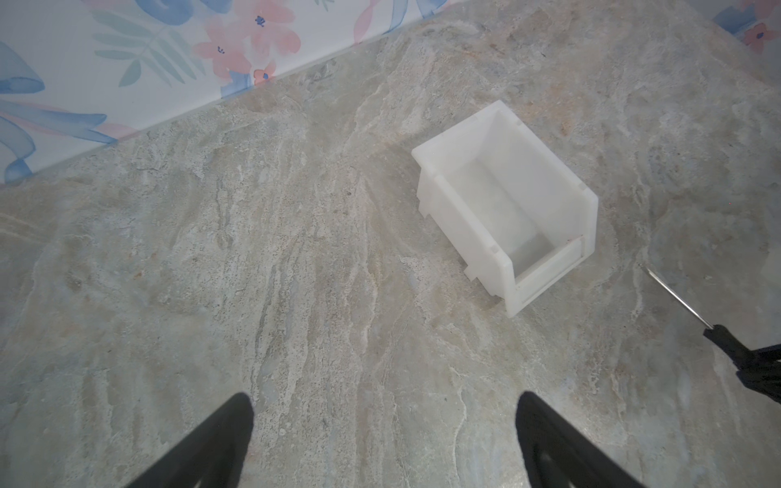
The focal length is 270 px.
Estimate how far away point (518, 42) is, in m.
0.427
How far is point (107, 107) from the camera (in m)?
0.348
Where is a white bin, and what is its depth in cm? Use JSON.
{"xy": [502, 197], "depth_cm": 33.5}
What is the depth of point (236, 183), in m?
0.350
